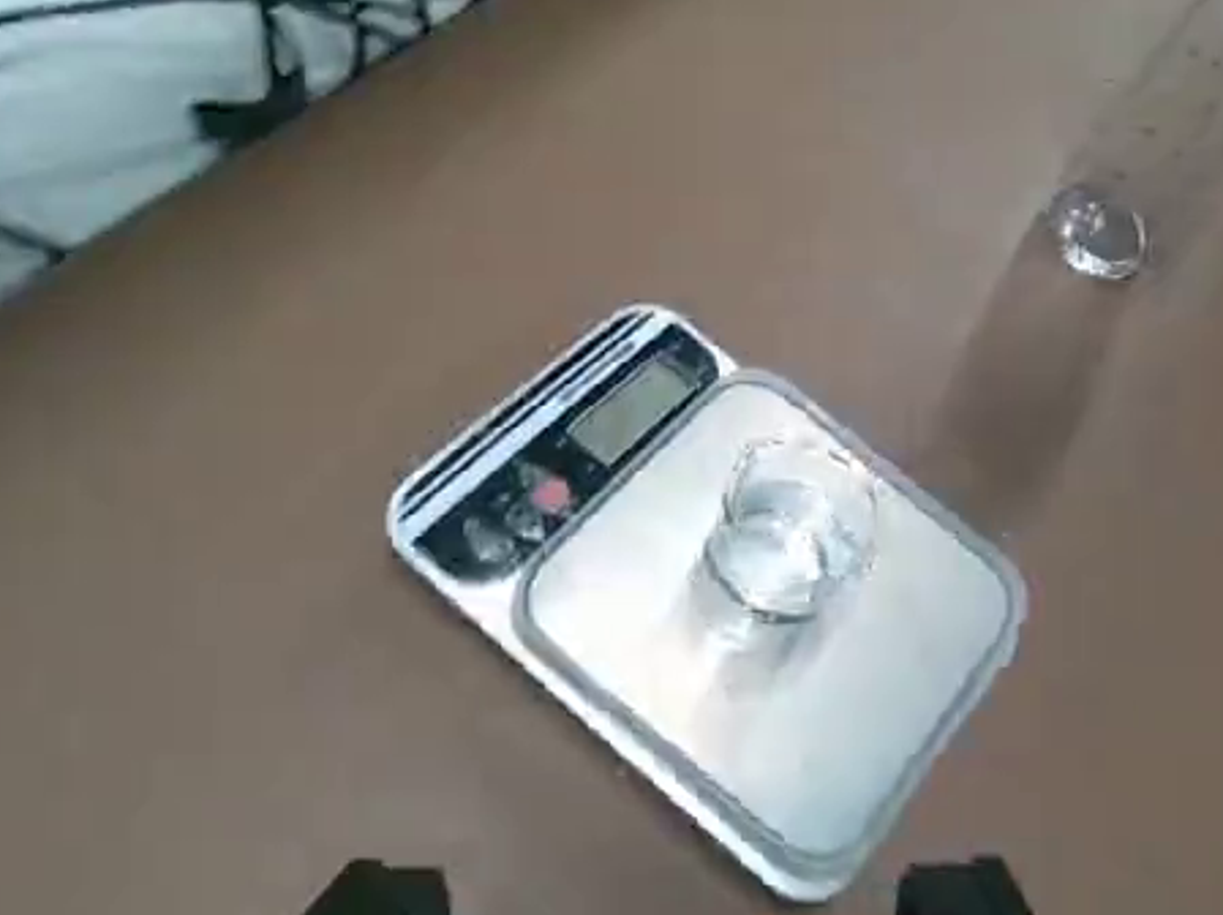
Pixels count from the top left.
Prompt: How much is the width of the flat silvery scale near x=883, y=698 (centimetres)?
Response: 20.1cm.

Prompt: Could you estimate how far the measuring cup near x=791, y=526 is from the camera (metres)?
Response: 0.385m.

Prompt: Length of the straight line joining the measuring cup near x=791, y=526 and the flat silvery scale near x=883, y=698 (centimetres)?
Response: 7.0cm.

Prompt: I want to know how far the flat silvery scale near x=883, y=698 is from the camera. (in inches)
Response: 14.5in.

